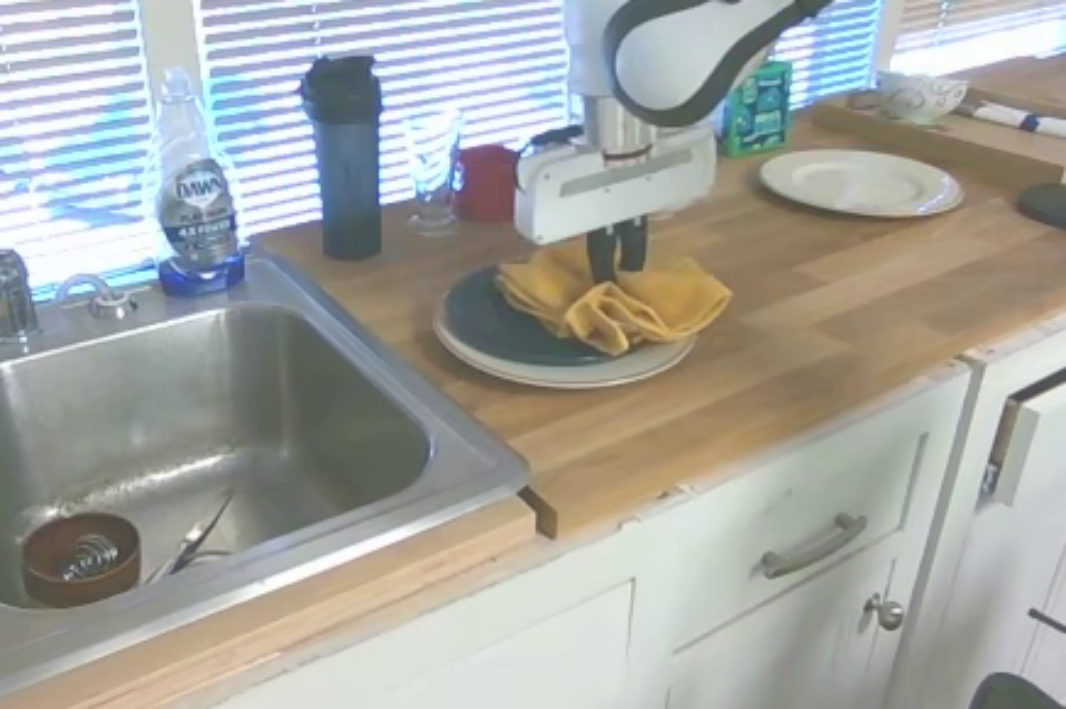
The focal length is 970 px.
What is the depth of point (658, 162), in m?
0.88
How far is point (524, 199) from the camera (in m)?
0.85
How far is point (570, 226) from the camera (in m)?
0.87
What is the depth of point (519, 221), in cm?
86.9
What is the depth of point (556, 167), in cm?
83.6
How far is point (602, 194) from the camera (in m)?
0.87
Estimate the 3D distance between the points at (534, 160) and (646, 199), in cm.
12.3
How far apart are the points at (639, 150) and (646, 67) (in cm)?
17.2
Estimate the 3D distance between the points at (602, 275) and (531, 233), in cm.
11.3
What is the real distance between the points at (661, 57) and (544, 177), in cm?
18.0
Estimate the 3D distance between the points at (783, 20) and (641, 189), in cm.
25.9
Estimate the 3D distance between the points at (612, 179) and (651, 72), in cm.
19.0
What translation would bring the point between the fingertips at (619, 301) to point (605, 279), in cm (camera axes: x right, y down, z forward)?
-1.8, -2.1, -1.7
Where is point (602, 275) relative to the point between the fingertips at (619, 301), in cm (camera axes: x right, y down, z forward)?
-2.0, -2.6, -1.7
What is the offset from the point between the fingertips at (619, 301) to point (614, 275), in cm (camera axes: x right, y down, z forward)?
-1.1, -2.6, -2.9
